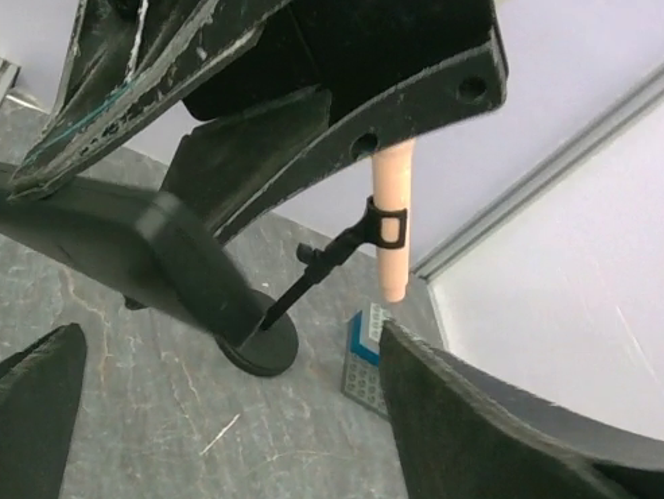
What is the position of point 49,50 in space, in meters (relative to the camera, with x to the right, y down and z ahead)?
(-0.359, -0.255, 0.699)

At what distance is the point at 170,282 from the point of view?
0.10 m

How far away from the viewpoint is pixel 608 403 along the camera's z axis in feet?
2.42

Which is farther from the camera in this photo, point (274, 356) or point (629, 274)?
point (629, 274)

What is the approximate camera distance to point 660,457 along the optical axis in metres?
0.07

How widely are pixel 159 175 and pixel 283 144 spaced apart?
0.63 meters

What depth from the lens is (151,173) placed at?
747 millimetres

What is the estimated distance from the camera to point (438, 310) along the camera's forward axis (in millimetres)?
998

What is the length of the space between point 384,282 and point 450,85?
1.498 feet

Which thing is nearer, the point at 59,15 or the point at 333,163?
the point at 333,163

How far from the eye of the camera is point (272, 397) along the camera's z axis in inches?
25.44

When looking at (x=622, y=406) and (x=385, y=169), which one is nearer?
(x=385, y=169)

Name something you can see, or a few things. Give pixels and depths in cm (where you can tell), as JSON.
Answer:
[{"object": "peach cylinder", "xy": [389, 228], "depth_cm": 56.6}, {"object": "remote", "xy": [113, 247], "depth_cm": 10.9}, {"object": "thin stem", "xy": [291, 301]}, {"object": "blue-grey stud plate", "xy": [369, 355]}]

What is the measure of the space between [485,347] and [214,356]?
1.485 ft

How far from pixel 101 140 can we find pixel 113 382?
45.4cm

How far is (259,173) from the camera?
16.3 centimetres

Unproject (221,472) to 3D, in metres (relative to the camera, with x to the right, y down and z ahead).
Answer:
(-0.106, 0.215, 0.545)

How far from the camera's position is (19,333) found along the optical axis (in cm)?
49.4
